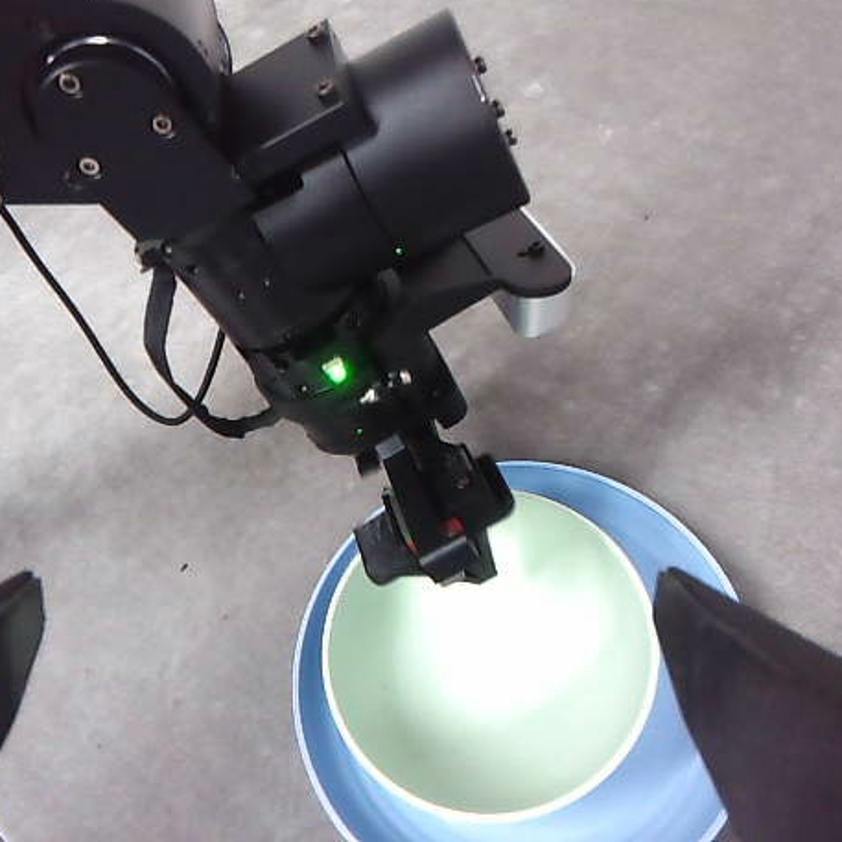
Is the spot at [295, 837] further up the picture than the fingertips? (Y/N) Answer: N
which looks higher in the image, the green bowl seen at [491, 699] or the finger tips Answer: the finger tips
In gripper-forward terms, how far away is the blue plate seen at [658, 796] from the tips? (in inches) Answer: 6.0
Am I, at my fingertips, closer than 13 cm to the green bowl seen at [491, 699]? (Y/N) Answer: N
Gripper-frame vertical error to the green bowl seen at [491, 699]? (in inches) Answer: 7.6 down
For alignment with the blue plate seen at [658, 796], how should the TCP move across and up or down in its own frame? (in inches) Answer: 4.9 right; 7.9 down
